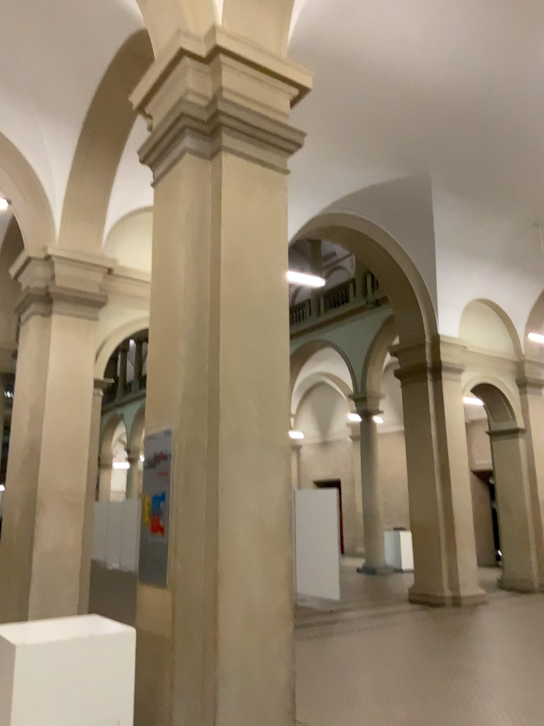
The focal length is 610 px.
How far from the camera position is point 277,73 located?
4336 mm

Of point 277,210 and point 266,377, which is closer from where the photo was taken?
point 266,377

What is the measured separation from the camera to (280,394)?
389cm

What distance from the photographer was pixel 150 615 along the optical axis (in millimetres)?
3582

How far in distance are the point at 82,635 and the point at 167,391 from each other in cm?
148

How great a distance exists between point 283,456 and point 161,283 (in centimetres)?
145

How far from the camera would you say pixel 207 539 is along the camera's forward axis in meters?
3.55

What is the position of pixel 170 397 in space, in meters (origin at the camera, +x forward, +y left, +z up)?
(3.85, 0.66, -0.23)

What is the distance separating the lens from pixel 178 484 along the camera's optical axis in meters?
3.66

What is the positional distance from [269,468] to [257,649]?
1.02m

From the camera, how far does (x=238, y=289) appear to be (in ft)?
12.8

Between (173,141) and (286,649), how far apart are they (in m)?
3.40

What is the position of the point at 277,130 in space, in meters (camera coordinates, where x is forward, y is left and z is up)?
(4.27, -0.03, 1.62)

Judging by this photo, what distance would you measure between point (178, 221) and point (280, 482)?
1.88 m

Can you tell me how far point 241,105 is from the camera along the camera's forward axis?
13.8 ft

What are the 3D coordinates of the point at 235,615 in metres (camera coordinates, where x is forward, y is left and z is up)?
(3.43, 0.22, -1.44)

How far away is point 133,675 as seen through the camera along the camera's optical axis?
3.45m

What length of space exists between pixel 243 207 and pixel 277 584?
7.90 ft

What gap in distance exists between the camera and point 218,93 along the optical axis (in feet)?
13.9
